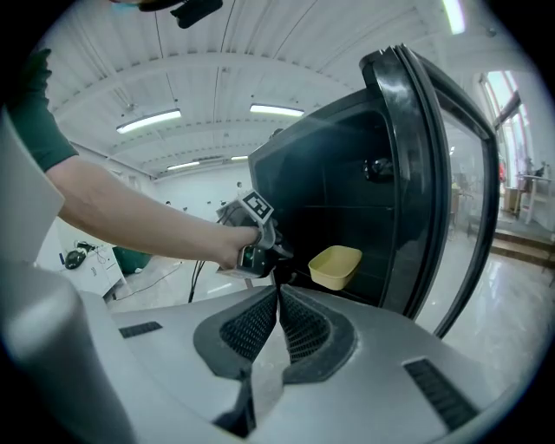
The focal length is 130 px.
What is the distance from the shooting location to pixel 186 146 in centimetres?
319.5

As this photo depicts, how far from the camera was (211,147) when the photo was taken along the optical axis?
3886mm

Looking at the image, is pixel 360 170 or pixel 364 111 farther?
pixel 360 170

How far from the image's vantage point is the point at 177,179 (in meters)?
4.524

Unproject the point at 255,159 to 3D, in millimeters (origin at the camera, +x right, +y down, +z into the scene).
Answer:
(-63, -169, 341)

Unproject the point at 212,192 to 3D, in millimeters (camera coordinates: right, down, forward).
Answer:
(-2774, -1201, 5181)

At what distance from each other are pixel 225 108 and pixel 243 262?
327.1 cm

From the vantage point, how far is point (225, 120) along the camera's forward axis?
2.596 metres

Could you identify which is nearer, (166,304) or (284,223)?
(284,223)

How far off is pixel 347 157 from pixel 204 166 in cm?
579.7

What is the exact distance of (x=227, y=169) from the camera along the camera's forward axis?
5.188 metres

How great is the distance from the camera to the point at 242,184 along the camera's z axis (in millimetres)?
5455

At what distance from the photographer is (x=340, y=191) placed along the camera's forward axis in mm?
476

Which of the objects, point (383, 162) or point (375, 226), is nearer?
point (383, 162)

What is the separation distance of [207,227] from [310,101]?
355.1 centimetres

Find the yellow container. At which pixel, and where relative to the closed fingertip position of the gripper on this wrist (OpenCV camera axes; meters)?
(336,264), offset (0.193, 0.088, 0.282)

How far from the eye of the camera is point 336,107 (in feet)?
0.467

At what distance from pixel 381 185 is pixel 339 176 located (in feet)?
0.523
